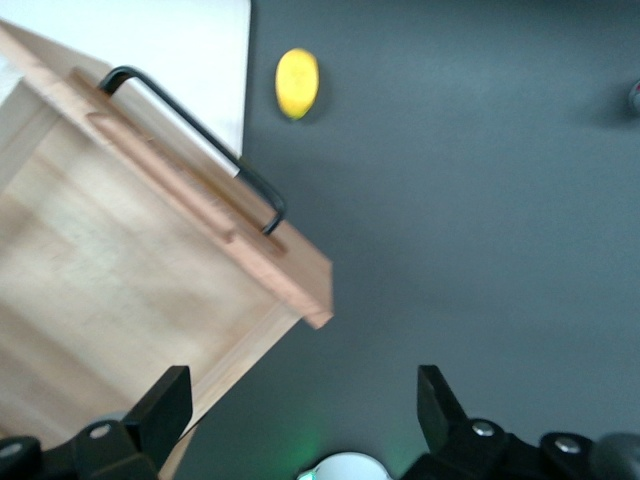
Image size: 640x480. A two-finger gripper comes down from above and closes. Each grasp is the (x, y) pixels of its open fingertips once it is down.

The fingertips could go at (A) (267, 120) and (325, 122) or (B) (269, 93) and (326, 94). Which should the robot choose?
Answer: B

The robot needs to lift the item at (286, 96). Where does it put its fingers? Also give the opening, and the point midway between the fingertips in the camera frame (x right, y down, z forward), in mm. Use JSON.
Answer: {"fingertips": [[271, 86], [325, 86]], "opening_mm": 74, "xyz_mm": [-36, -207, 519]}

